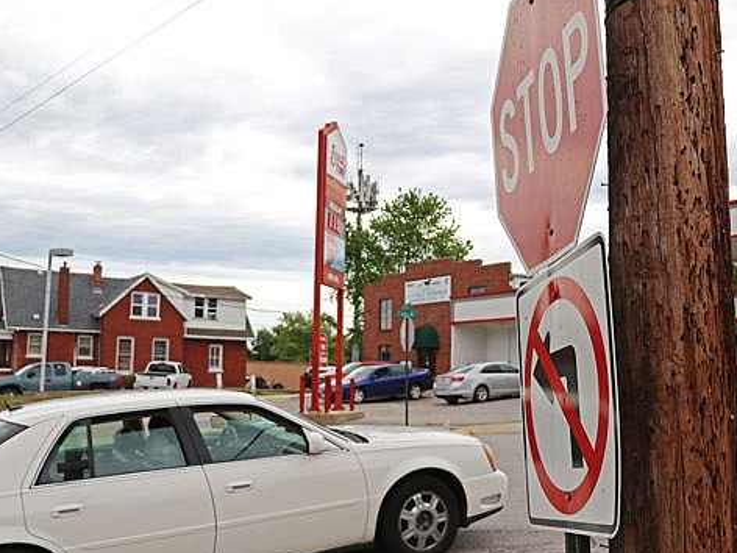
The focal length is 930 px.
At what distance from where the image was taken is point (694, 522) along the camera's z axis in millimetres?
2206

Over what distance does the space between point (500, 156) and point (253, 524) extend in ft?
15.2

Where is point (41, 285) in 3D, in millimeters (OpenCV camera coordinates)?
(-19968, 516, 57747)

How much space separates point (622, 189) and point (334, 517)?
209 inches

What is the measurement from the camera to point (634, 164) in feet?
7.76

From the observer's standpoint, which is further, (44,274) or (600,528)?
(44,274)

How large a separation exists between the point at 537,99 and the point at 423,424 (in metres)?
21.8

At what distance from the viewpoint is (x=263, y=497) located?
22.6 ft

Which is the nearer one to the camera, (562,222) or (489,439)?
(562,222)

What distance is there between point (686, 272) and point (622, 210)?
0.25 m

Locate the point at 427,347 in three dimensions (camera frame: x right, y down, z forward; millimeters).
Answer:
(2954, 3573, 47000)

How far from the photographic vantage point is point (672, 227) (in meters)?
2.28

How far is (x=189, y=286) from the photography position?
61.9 meters

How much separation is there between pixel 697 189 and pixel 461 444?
5.89 m

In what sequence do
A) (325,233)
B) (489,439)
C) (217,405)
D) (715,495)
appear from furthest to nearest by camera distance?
(325,233), (489,439), (217,405), (715,495)

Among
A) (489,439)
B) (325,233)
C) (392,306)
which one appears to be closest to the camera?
(489,439)

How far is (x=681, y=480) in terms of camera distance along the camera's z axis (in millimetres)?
2209

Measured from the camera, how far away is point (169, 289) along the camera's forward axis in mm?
58258

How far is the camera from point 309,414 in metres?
23.2

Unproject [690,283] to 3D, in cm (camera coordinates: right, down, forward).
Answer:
(78, 2, 225)

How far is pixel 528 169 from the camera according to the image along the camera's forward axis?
2.66m

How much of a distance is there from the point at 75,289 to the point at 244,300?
10565 millimetres

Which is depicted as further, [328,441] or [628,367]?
[328,441]
